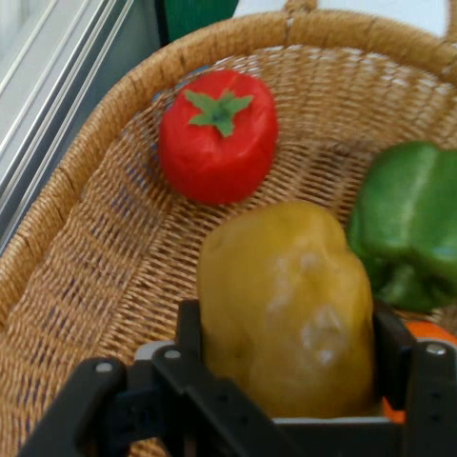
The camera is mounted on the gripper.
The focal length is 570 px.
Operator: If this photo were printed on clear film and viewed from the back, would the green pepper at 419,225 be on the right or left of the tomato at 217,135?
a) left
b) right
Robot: a
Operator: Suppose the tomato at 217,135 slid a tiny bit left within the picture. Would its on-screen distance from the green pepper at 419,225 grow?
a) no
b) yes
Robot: b
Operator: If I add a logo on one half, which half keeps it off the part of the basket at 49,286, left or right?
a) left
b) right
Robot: b
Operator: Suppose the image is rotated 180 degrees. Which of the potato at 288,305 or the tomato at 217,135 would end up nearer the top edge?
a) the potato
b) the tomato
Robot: a
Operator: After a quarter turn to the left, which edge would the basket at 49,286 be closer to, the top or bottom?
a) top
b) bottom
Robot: b
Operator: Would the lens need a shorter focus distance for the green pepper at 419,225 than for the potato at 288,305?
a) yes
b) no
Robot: b
